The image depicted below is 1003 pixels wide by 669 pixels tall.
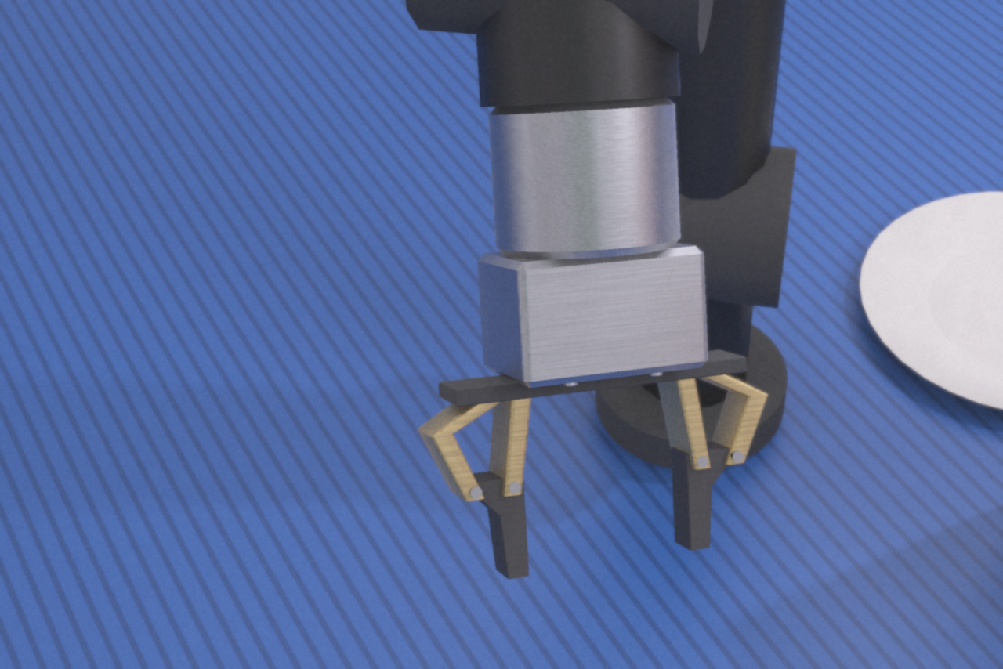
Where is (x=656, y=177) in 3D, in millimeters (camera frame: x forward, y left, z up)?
(596, -55, 56)

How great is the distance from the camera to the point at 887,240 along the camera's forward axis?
1220 mm

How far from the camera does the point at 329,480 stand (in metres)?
1.091

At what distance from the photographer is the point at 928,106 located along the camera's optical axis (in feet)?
4.464

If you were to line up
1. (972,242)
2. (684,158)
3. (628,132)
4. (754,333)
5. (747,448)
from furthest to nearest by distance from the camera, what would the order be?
(972,242) > (754,333) > (684,158) > (747,448) > (628,132)

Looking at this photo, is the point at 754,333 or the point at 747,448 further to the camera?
the point at 754,333

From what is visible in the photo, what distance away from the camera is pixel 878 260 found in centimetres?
120.6

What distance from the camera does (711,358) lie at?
640 mm

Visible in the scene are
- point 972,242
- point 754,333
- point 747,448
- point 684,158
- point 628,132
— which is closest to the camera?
point 628,132

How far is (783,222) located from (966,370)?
0.798 ft

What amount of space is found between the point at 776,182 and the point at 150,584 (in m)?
0.454

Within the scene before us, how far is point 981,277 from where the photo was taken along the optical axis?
3.951 ft

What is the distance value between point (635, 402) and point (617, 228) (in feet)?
1.650

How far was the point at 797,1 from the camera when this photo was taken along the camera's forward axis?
4.846 ft

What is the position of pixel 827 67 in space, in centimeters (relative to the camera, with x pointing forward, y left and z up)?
(140.4, -27.4, 22.5)

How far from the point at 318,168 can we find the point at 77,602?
44.0 centimetres

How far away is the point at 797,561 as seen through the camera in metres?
1.030

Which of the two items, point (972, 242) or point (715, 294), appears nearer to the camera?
point (715, 294)

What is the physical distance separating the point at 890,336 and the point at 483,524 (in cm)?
31.6

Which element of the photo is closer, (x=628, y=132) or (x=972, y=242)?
(x=628, y=132)

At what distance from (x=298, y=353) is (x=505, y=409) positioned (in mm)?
580

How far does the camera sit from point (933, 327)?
1167 mm

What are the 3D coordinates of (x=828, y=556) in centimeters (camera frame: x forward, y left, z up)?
(103.2, -20.2, -13.7)
